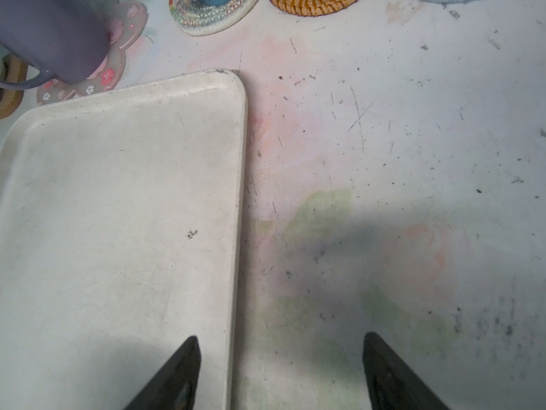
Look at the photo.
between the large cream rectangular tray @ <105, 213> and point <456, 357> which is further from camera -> The large cream rectangular tray @ <105, 213>.
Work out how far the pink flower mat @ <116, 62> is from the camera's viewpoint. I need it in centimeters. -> 25.9 centimeters.
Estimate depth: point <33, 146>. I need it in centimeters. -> 25.8 centimeters.
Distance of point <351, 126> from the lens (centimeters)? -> 16.8 centimeters.
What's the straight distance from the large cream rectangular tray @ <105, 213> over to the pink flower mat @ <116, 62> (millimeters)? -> 162 millimeters.
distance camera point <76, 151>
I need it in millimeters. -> 236 millimeters.
